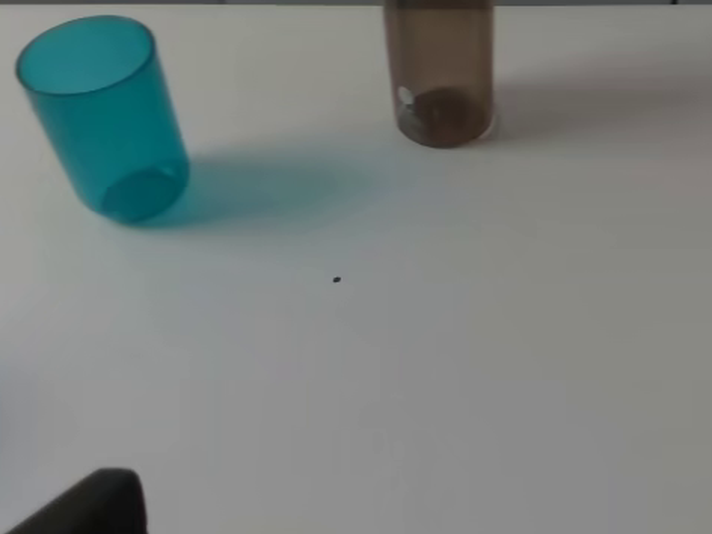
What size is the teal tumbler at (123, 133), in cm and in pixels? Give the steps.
Actual span ≈ 11.6 cm
Edge pixels: (68, 23), (162, 211)
Span in pixels = √((162 - 68)² + (211 - 23)²) = 210 px
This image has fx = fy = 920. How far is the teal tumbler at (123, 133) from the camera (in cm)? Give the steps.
Distance = focal length · actual span / span in pixels = 920 · 11.6 / 210 = 50.8 cm
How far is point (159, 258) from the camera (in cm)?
51.3
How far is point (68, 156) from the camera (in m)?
0.501
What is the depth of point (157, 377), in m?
0.458
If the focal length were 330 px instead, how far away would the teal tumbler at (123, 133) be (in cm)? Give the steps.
Distance = focal length · actual span / span in pixels = 330 · 11.6 / 210 = 18.2 cm
